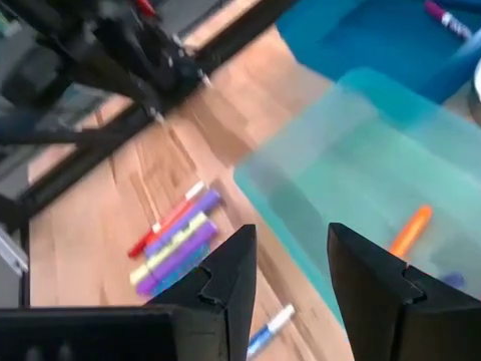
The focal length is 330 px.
### Would a small leftward shift of the gripper, as seen by the wrist camera, take it toward or away from the orange marker near (409, 235)?
away from

### With pixel columns counted from the left edge, is the centre column minus the orange marker near (409, 235)'s column positive or negative?
negative

